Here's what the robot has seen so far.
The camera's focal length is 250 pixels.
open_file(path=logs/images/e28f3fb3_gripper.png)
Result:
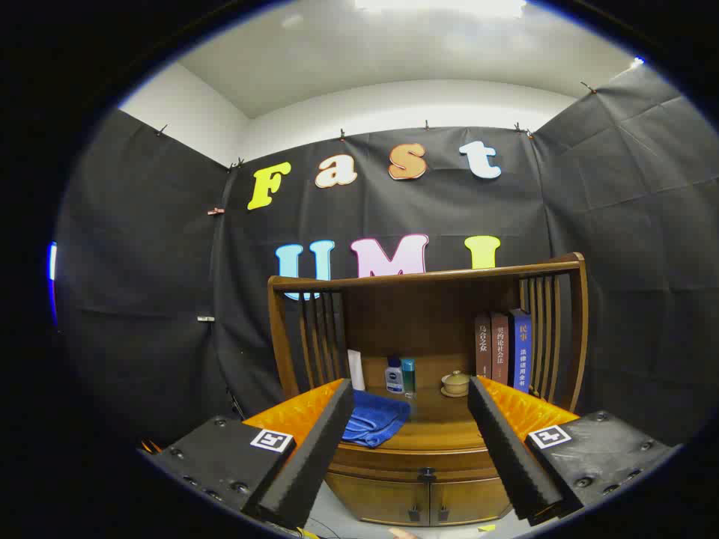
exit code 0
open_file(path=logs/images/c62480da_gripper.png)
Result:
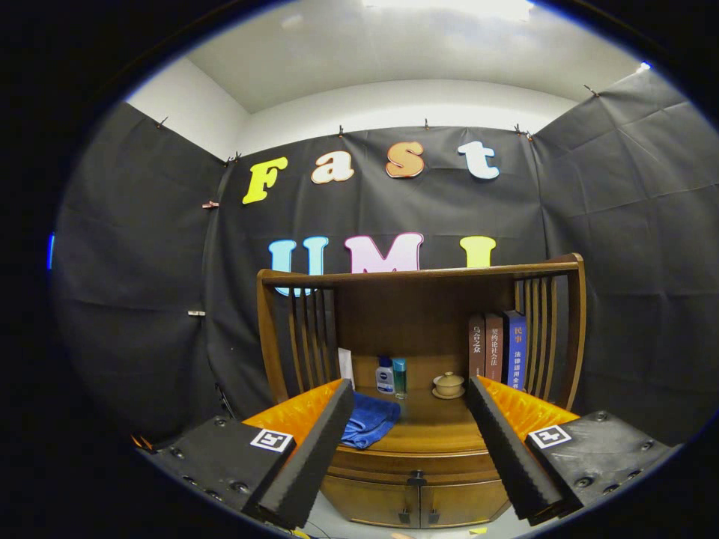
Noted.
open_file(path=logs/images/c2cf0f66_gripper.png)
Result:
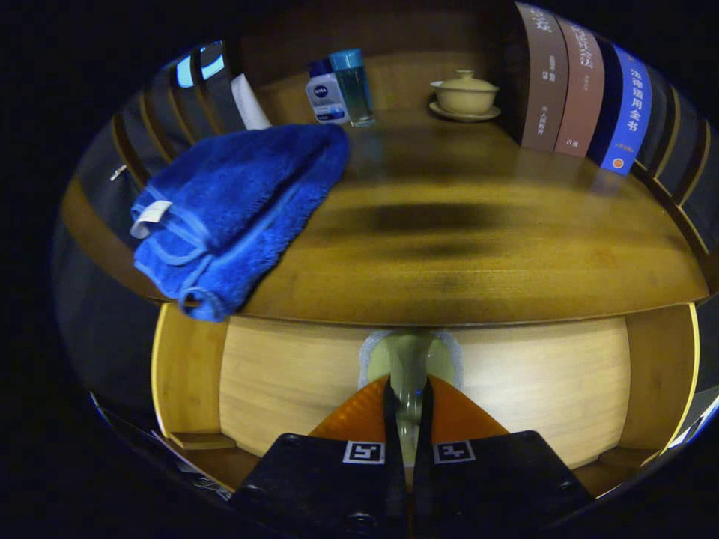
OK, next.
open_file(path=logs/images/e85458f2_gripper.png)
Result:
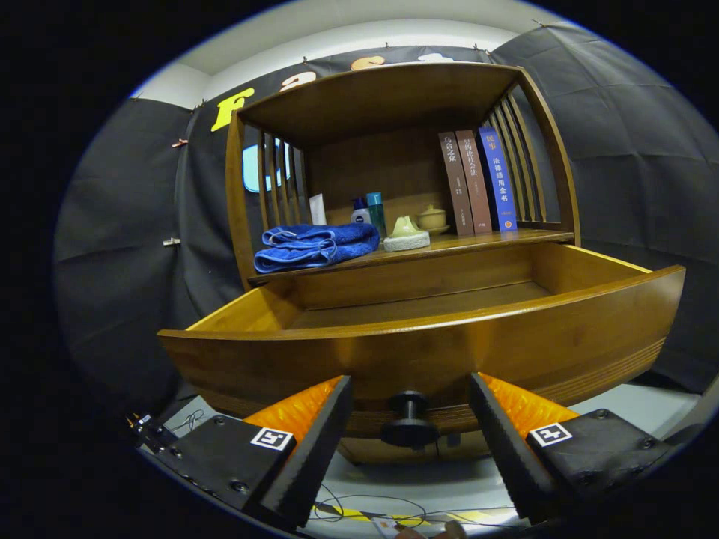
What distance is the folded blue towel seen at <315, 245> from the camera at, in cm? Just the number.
36.8
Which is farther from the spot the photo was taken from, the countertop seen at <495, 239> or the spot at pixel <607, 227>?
spot at pixel <607, 227>
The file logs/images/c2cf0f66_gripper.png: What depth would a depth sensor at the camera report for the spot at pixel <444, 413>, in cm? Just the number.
8.0
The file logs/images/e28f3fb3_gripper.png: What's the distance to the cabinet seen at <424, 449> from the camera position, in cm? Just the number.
32.9
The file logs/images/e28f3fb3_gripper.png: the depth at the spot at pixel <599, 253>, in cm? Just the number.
60.6
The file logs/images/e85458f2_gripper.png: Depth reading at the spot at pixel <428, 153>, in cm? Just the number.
58.8
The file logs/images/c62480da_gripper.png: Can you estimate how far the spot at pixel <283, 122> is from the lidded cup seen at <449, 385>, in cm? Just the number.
203.4
